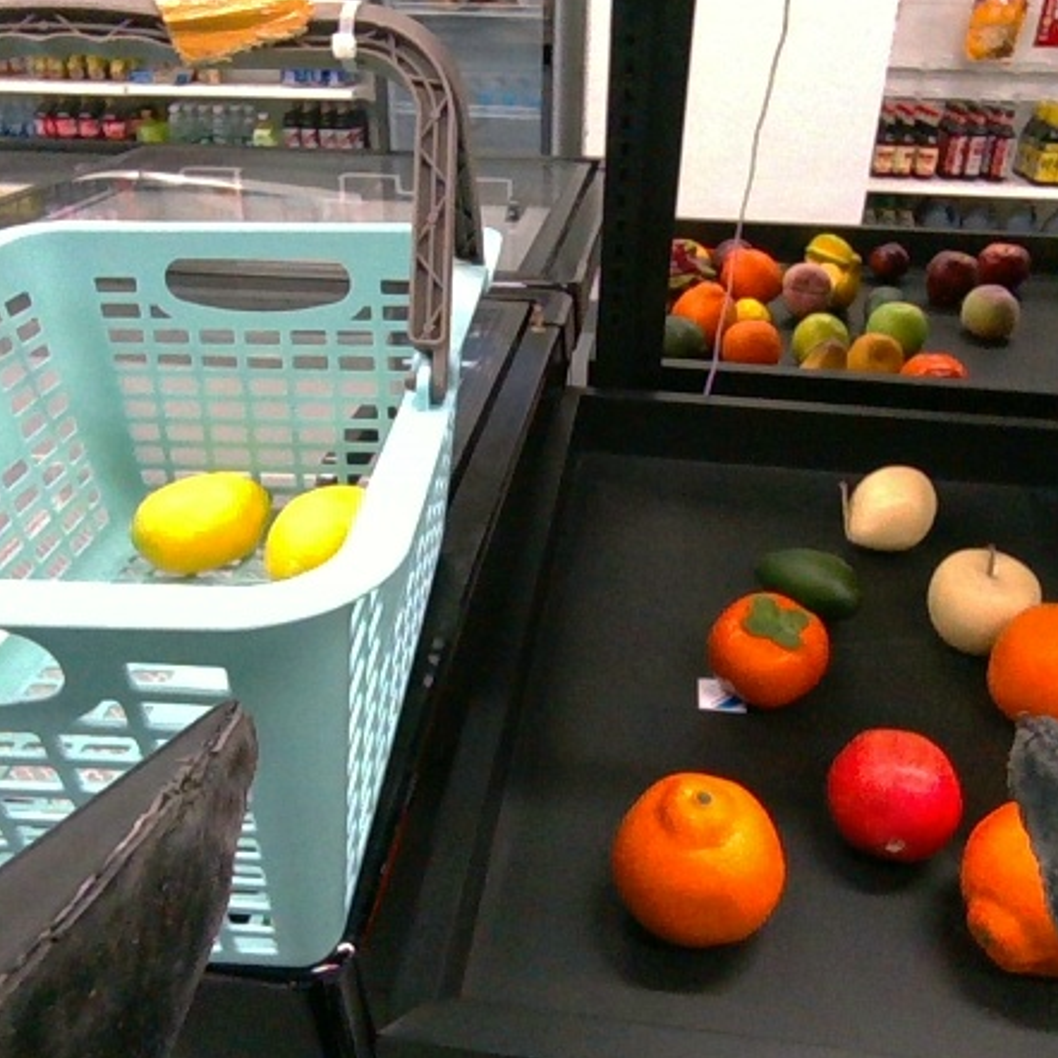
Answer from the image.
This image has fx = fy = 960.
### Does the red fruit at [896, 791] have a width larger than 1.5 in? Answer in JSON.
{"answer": true}

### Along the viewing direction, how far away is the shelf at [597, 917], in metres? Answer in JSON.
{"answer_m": 0.54}

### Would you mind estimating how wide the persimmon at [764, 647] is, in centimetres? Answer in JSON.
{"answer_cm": 8}

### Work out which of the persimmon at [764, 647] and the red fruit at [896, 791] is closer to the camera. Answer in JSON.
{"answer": "red fruit"}

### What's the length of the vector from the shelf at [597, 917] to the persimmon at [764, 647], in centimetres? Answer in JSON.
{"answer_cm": 23}

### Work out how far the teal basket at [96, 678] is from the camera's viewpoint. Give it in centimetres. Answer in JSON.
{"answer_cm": 24}

